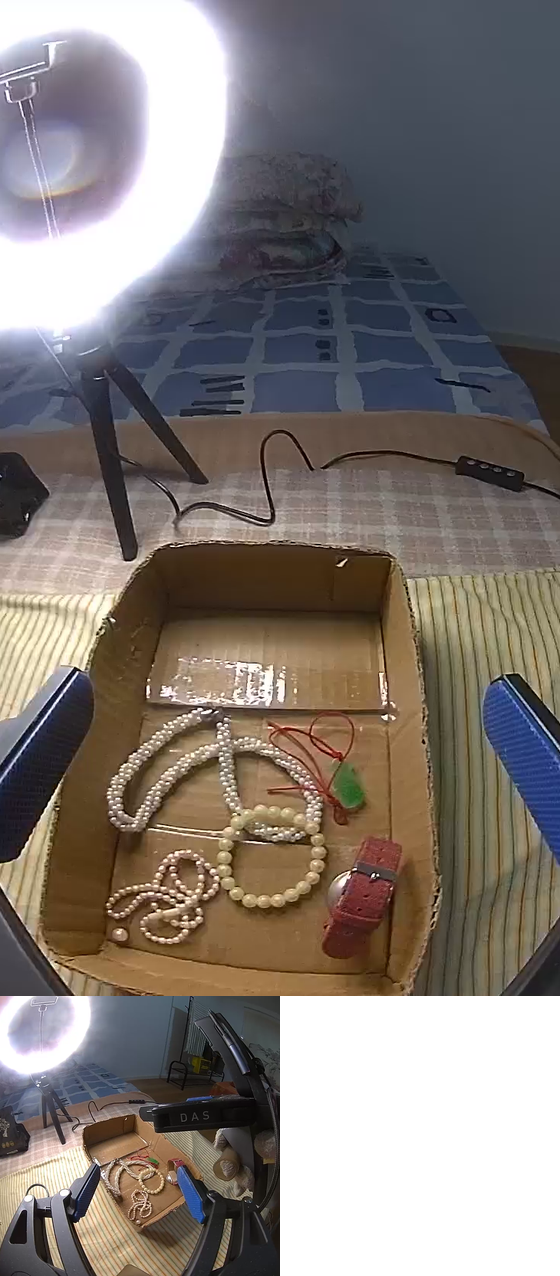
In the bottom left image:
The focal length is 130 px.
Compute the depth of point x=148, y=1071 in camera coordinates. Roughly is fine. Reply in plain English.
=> Estimated at 1.9 meters.
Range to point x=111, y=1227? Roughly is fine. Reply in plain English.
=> The depth is 0.2 meters.
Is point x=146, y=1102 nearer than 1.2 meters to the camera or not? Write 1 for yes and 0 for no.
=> 1
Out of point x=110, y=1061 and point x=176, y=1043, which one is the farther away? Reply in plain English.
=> Point x=176, y=1043, I'd say.
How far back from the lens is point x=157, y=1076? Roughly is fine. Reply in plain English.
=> Roughly 2.1 meters from the viewpoint.
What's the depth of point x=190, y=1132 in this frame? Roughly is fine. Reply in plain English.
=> Point x=190, y=1132 sits about 0.4 meters away.
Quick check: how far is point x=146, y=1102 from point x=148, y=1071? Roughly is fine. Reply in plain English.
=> They're about 1.6 meters apart.
